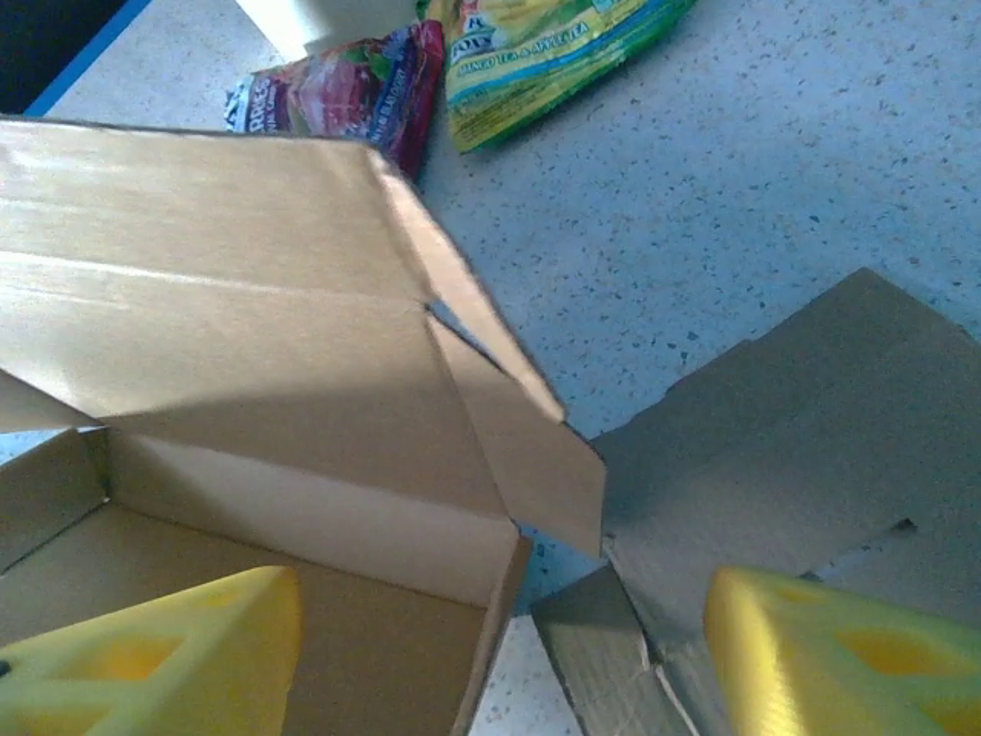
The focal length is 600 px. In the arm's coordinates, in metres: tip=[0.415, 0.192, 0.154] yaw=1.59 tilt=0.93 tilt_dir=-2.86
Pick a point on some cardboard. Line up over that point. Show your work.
Cardboard: pixel (830, 430)
Where the gripper would land: (631, 624)
Offset right in the picture ≈ 0.073 m
Offset up in the picture ≈ 0.058 m
Picture right, in the arm's axes = (cos(yaw), sin(yaw)) = (cos(1.59), sin(1.59)) = (-0.019, 1.000)
Picture up, in the arm's axes = (-sin(yaw), cos(yaw)) = (-1.000, -0.019)
Move = offset right × picture right + offset up × picture up = 0.073 × (-0.019, 1.000) + 0.058 × (-1.000, -0.019) = (-0.059, 0.072) m
Target = tip + move = (0.415, 0.192) + (-0.059, 0.072) = (0.356, 0.264) m
Length of the move = √((-0.059)² + 0.072²) = 0.093 m
Lined up to begin with (within 0.02 m)? 0.093 ≥ 0.02, so no
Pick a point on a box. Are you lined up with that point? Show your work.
Box: pixel (264, 399)
Where the gripper would land: (631, 624)
Offset right in the picture ≈ -0.097 m
Offset up in the picture ≈ 0.066 m
Picture right, in the arm's axes = (cos(yaw), sin(yaw)) = (cos(1.59), sin(1.59)) = (-0.019, 1.000)
Picture up, in the arm's axes = (-sin(yaw), cos(yaw)) = (-1.000, -0.019)
Move = offset right × picture right + offset up × picture up = -0.097 × (-0.019, 1.000) + 0.066 × (-1.000, -0.019) = (-0.064, -0.098) m
Target = tip + move = (0.415, 0.192) + (-0.064, -0.098) = (0.351, 0.094) m
Length of the move = √((-0.064)² + (-0.098)²) = 0.117 m
Lined up (within 0.02 m)? 0.117 ≥ 0.02, so no
